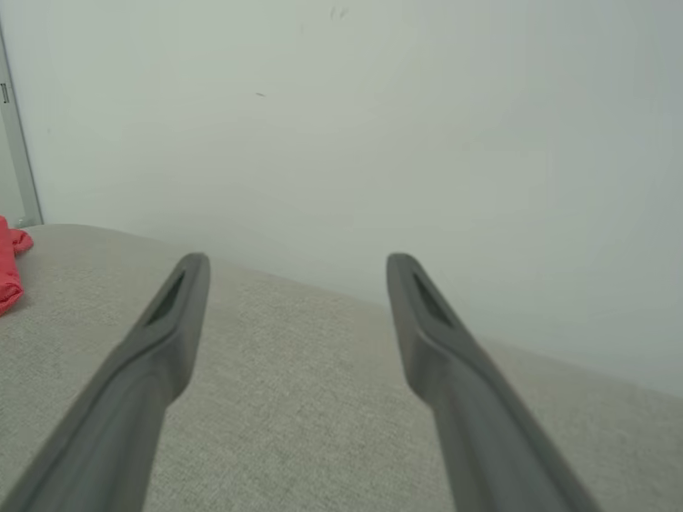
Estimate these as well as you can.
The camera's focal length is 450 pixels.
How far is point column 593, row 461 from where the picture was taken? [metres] Its depth is about 0.253 m.
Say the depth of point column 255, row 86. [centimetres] Looks like 56.5 cm.
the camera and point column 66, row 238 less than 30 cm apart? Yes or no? No
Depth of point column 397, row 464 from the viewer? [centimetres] Depth: 23.8 cm.
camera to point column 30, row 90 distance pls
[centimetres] Somewhere near 78.7 cm.
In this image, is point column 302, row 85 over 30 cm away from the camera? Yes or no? Yes
